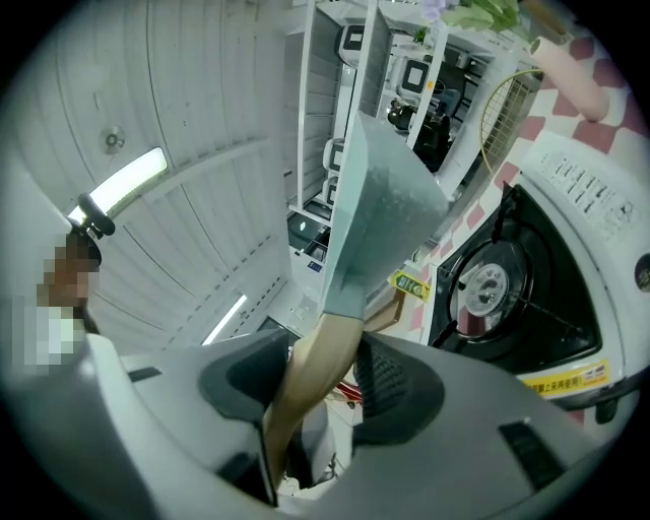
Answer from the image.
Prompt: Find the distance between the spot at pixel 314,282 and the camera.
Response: 4601 mm

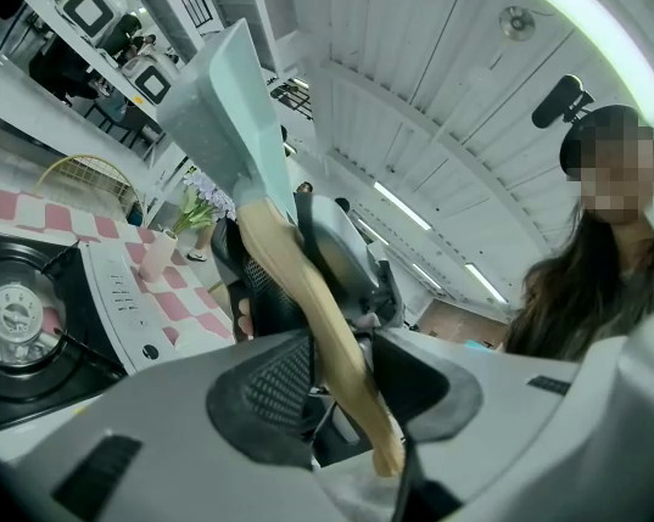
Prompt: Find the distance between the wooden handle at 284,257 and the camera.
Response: 94 mm

